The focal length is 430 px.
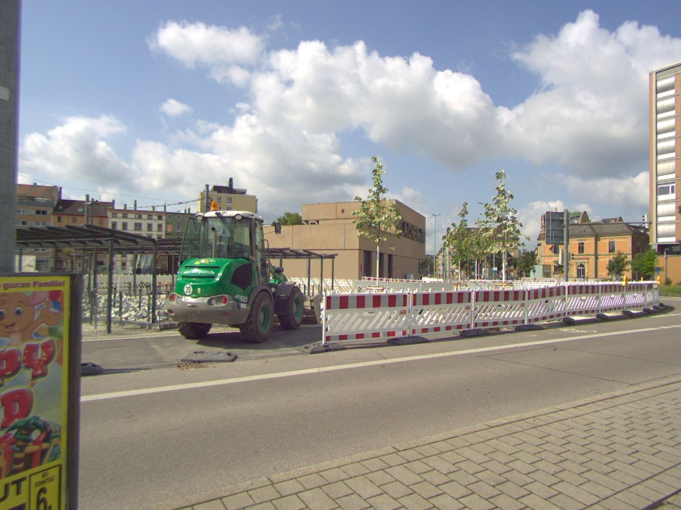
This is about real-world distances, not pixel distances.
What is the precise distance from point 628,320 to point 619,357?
6800 millimetres

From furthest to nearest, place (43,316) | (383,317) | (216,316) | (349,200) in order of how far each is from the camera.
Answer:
(349,200), (383,317), (216,316), (43,316)

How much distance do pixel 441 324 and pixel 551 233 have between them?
87.3 ft

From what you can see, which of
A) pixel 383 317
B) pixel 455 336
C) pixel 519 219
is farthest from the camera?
pixel 519 219

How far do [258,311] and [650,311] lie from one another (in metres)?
15.0

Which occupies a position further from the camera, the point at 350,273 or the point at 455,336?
the point at 350,273

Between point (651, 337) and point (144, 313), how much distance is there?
1353 centimetres

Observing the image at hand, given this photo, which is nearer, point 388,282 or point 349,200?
point 388,282

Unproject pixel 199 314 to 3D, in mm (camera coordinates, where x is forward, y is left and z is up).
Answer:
(8166, 2723, -1111)

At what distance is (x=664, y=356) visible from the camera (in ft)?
24.4

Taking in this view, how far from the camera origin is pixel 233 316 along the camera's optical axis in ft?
27.1

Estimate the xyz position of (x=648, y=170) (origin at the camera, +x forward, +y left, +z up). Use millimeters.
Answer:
(81550, -56223, 14841)

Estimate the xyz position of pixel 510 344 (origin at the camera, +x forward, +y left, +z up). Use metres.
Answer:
(8.76, -3.39, -1.71)

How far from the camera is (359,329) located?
8.96 m

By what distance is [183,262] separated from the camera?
8.51 meters

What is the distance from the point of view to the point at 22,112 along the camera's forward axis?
4.46ft

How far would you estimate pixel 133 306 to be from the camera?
14.9 m

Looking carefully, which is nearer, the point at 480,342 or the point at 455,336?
the point at 480,342

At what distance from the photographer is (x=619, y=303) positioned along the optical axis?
15907 millimetres

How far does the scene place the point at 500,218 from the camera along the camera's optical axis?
20.0 m

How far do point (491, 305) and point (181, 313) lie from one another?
14.2 m

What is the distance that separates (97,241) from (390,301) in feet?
31.5

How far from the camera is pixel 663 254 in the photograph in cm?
6901
